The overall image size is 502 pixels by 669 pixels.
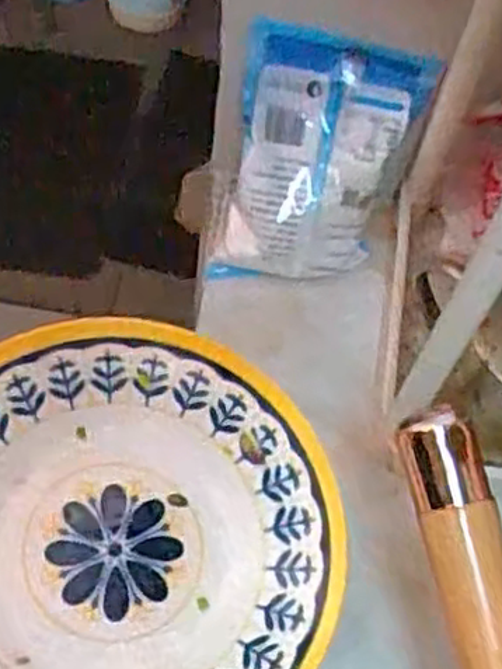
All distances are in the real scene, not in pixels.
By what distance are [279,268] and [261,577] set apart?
270 mm

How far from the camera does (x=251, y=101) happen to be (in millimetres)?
584

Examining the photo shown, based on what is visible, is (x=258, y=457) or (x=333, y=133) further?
(x=333, y=133)

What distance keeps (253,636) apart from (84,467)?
0.106 metres

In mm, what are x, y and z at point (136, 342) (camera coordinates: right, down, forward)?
(-53, 4, 416)

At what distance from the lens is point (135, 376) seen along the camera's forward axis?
1.369 ft

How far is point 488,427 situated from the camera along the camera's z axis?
52.1 centimetres

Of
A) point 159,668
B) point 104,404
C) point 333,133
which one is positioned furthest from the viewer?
point 333,133

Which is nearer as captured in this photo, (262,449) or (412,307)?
(262,449)

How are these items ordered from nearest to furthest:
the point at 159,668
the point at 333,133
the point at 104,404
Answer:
1. the point at 159,668
2. the point at 104,404
3. the point at 333,133

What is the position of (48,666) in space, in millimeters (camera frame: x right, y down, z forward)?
(-86, 141, 371)

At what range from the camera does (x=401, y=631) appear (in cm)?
51.0

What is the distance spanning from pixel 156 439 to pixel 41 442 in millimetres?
53

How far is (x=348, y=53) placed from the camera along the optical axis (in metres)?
0.560

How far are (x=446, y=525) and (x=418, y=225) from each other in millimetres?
323

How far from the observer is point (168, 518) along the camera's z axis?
0.407m

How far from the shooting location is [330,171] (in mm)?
595

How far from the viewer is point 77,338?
16.19 inches

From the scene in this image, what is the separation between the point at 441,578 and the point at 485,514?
0.106 ft

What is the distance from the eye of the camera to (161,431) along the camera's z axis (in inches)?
16.41

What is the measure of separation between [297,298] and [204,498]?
0.238m

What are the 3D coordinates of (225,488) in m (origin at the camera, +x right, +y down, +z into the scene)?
(-0.012, 0.071, 0.411)

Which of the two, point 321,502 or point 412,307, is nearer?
point 321,502
